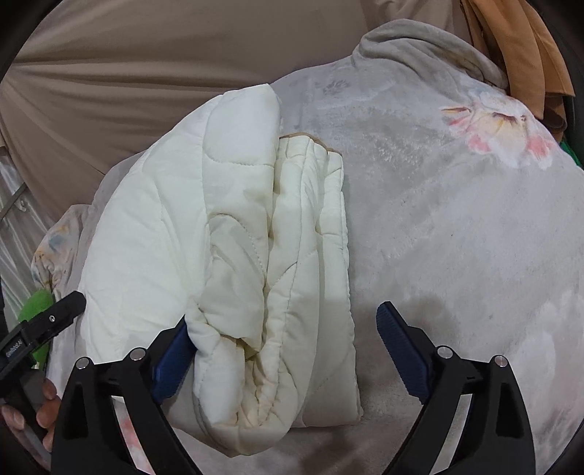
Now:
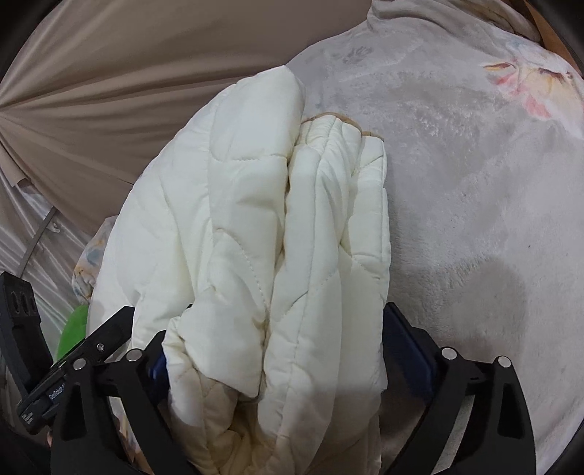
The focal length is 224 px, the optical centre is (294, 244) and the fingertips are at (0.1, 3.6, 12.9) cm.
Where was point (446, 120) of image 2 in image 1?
[399, 150]
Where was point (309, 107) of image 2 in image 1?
[288, 126]
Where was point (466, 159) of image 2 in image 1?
[409, 178]
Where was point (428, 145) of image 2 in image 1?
[381, 167]
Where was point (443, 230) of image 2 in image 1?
[385, 223]
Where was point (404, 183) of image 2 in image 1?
[360, 192]
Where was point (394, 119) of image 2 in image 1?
[357, 146]
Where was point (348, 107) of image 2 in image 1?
[322, 131]
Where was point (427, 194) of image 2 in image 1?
[376, 200]
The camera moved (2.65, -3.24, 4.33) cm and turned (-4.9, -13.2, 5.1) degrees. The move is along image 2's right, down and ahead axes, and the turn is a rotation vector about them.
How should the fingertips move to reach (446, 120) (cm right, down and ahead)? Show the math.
Same point in image 1: (399, 150)
Lens distortion: too large to triangulate
Depth ≈ 14.2 cm
Right of the camera ≈ 13.4 cm
Down from the camera ≈ -10.9 cm
From the fingertips = (right, down, depth) - fingertips = (13.4, -10.9, 14.2) - (0.1, 3.6, 12.9) = (13.3, -14.5, 1.3) cm
Between the fingers? no
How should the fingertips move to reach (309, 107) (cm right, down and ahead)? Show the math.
Same point in image 1: (288, 126)
Lens distortion: too large to triangulate
Depth ≈ 27.3 cm
Right of the camera ≈ 2.1 cm
Down from the camera ≈ -19.1 cm
From the fingertips = (right, down, depth) - fingertips = (2.1, -19.1, 27.3) - (0.1, 3.6, 12.9) = (2.0, -22.7, 14.4) cm
Between the fingers? no
